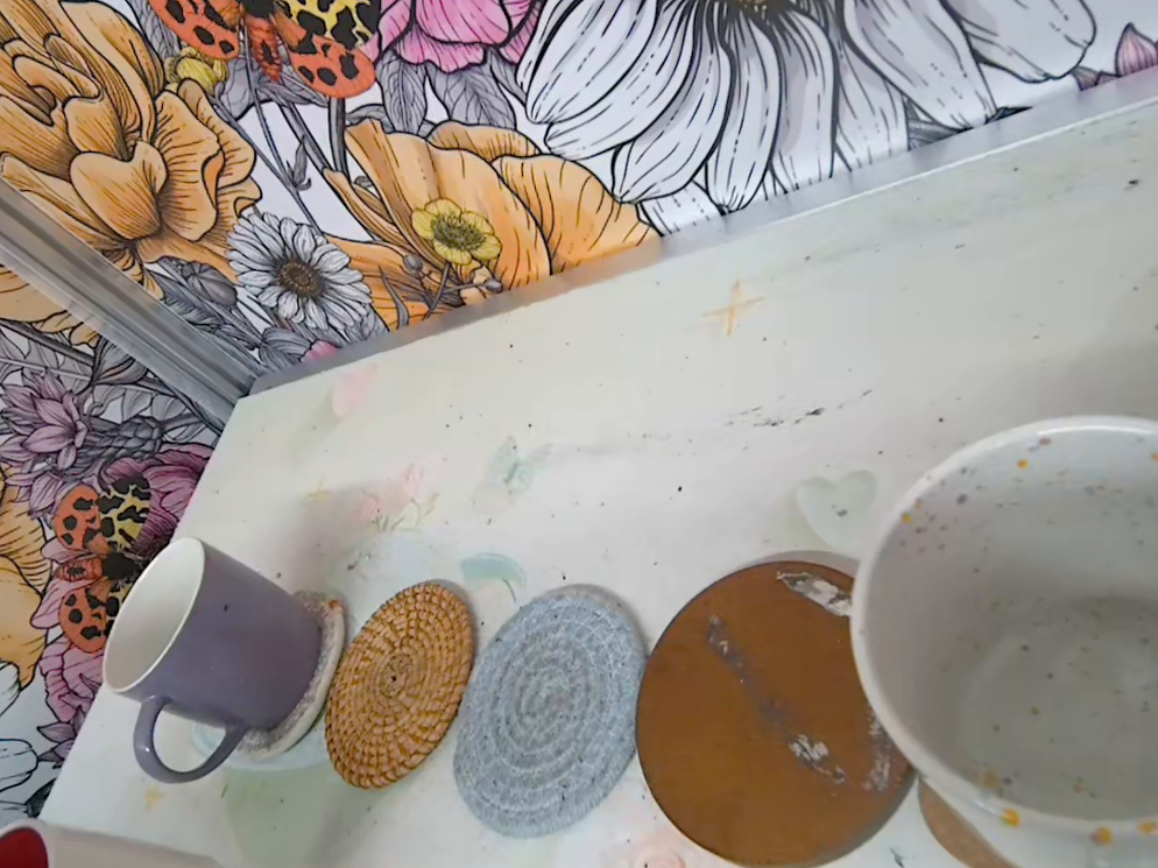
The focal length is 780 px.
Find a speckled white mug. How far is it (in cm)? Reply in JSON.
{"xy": [1108, 614], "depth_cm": 23.6}
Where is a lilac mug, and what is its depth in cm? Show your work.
Position in the image: (214, 643)
Edge pixels: (120, 612), (276, 725)
Size in the image = √((276 - 120)² + (725 - 612)²) = 193 px
Actual size ≈ 11.2 cm
Depth = focal length × actual size / size in the image = 780 × 11.2 / 193 = 45.3 cm
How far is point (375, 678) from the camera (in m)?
0.440
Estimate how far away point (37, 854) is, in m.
0.296
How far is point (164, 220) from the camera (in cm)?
63.7
